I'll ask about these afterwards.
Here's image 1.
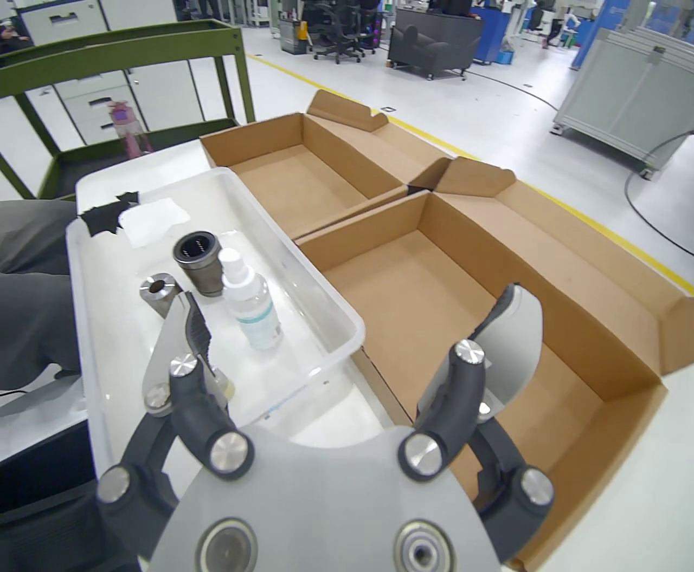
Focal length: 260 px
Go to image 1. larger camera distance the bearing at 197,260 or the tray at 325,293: The bearing.
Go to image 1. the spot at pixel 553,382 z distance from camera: 27 centimeters.
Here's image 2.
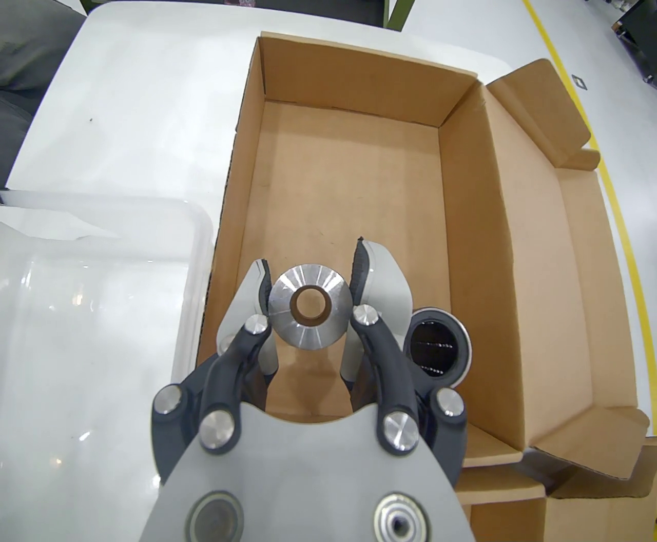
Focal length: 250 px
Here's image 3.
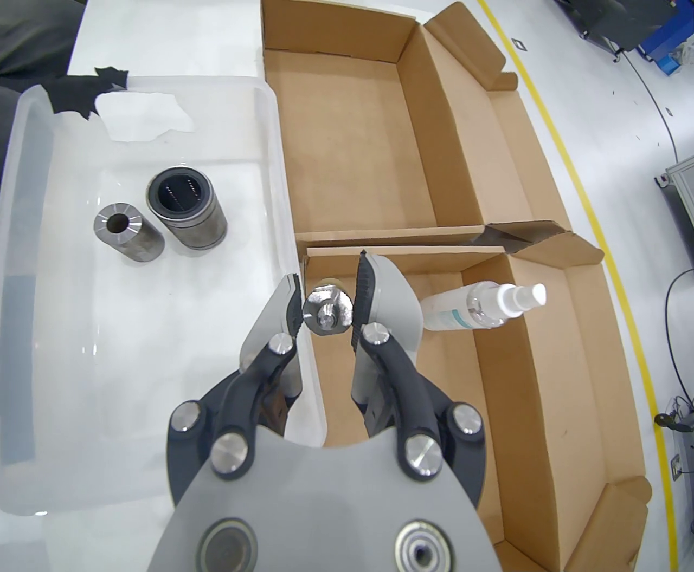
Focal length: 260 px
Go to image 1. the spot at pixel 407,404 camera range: 26 centimeters.
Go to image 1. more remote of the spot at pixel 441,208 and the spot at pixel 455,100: The spot at pixel 455,100.
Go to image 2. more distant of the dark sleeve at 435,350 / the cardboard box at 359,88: The cardboard box.
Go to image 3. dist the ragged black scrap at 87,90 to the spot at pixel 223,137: 11 centimeters.
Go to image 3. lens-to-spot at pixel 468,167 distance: 29 centimeters.
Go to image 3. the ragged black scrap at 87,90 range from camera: 19 centimeters.
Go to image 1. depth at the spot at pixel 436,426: 7 centimeters.
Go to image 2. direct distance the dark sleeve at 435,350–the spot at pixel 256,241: 17 centimeters.
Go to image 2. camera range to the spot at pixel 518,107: 24 centimeters.
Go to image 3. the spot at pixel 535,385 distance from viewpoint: 24 centimeters.
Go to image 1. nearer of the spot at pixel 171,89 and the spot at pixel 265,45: The spot at pixel 171,89.
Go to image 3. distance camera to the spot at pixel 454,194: 30 centimeters.
